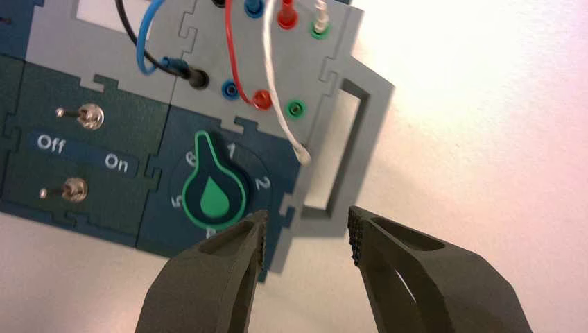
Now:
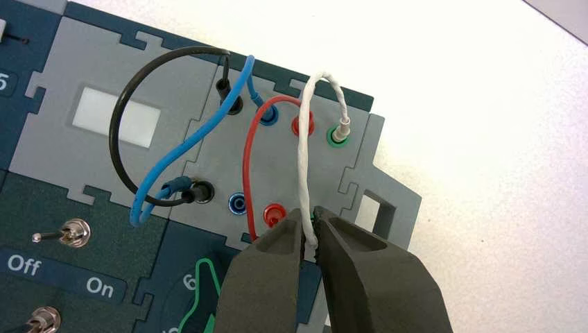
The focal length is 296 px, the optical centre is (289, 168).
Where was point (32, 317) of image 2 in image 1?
[65, 184]
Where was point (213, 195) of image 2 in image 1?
[208, 83]
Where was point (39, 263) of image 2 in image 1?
[64, 142]
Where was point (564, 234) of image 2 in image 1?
[533, 139]
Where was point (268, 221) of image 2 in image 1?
[258, 104]
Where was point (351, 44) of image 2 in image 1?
out of view
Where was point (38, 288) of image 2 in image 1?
[65, 163]
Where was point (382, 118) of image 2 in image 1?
[362, 11]
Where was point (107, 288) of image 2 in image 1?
[123, 163]
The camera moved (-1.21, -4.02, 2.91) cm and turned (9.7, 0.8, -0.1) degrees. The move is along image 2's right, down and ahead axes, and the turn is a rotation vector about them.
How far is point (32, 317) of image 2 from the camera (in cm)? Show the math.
In image 1: (65, 184)
Lens distortion: small
Without the rotation = (65, 184) rotated by (-9.7, -0.8, 0.1) degrees = (53, 235)
Parallax in y = 235 − 317 = -82 px
Pixels from centre = 235 − 168 = 67 px
Depth = (focal length × move down − pixels from centre × move ahead) / parallax = (296 × (-4.02) − 67 × 2.91) / (-82) = (-1189.92 − 194.97) / (-82) = -1384.89 / (-82) = 16.9 cm
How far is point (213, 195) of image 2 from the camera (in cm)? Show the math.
In image 1: (208, 83)
Lens distortion: small
Without the rotation = (208, 83) rotated by (-9.7, -0.8, 0.1) degrees = (206, 135)
Parallax in y = 135 − 195 = -60 px
Pixels from centre = 135 − 168 = -33 px
Depth = (focal length × move down − pixels from centre × move ahead) / parallax = (296 × (-4.02) − (-33) × 2.91) / (-60) = (-1189.92 − (-96.03)) / (-60) = -1093.89 / (-60) = 18.2 cm
